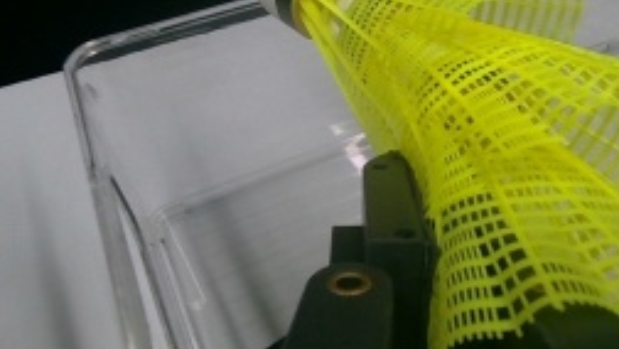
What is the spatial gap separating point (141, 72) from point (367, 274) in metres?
0.23

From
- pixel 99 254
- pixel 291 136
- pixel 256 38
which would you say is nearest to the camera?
pixel 99 254

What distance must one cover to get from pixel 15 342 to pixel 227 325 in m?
0.07

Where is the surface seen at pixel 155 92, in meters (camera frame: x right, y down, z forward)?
(-0.073, -0.040, 0.265)

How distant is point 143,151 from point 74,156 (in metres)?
0.03

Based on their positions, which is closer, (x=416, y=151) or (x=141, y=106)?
(x=416, y=151)

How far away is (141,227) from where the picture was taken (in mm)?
211

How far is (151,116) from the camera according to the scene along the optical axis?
25.3cm

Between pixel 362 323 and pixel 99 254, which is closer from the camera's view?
pixel 362 323

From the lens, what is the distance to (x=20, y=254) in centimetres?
20.8

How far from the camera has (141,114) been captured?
0.836ft

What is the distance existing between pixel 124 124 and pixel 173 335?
11.2cm

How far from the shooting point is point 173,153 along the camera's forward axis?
0.777 feet

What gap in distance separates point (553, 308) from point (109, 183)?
0.10 m

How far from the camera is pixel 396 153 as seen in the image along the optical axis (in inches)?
4.26

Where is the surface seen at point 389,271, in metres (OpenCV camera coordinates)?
(0.012, 0.014, 0.077)

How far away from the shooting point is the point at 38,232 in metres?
0.21

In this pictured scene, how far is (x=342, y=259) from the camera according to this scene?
0.276 ft

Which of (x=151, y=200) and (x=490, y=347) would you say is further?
(x=151, y=200)

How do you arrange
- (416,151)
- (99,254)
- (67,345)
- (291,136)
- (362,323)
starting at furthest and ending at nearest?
(291,136)
(99,254)
(67,345)
(416,151)
(362,323)

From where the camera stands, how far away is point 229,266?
0.647ft

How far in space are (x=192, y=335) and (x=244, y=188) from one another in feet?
0.21

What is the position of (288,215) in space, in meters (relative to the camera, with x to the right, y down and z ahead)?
(-0.008, 0.016, 0.211)
